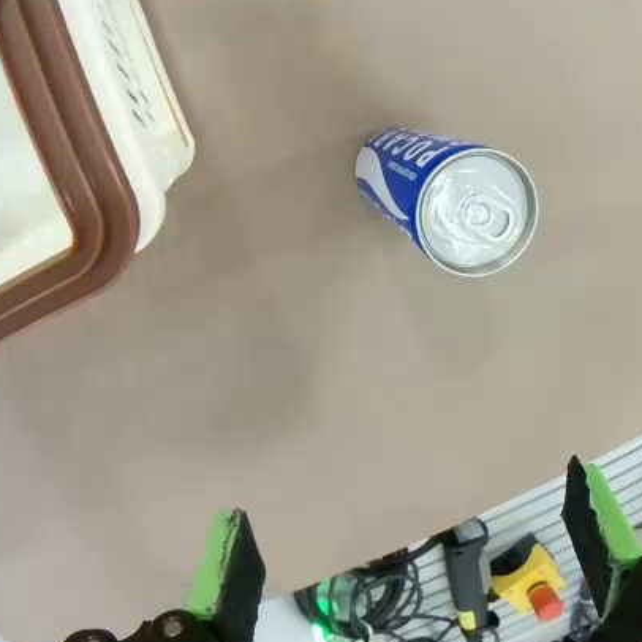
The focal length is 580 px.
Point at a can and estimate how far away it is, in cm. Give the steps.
Location: (462, 198)
Endpoints: (409, 234), (488, 148)
Span in the image = sqrt((488 - 409)^2 + (234 - 148)^2) = 117 px
Actual span: about 4.6 cm
Depth = focal length * actual span / span in the image = 580 * 4.6 / 117 = 22.8 cm
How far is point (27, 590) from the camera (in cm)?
40.7
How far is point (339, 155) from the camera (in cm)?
32.5
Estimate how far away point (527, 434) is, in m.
0.447
